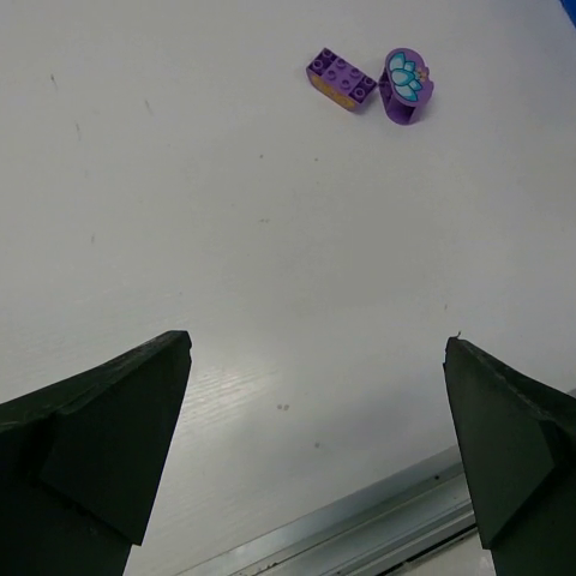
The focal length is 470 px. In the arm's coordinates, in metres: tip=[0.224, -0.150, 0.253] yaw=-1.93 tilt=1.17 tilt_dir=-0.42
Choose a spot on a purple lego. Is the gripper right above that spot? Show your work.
Purple lego: at (340, 81)
Spot straight below the gripper: (284, 395)
Offset right in the image: about 0.040 m
Offset up in the image: about 0.284 m
Image right, in the arm's axes = (cos(yaw), sin(yaw)) = (cos(-1.93), sin(-1.93)) = (-0.352, -0.936)
Image up, in the arm's axes = (-sin(yaw), cos(yaw)) = (0.936, -0.352)
Move = offset right * image right + offset up * image up = 0.040 * (-0.352, -0.936) + 0.284 * (0.936, -0.352) = (0.252, -0.137) m
Target = tip + move = (0.224, -0.150) + (0.252, -0.137) = (0.476, -0.287) m
Distance to move = sqrt(0.252^2 + (-0.137)^2) = 0.287 m
Lined up (within 0.02 m)? 0.287 >= 0.02, so no
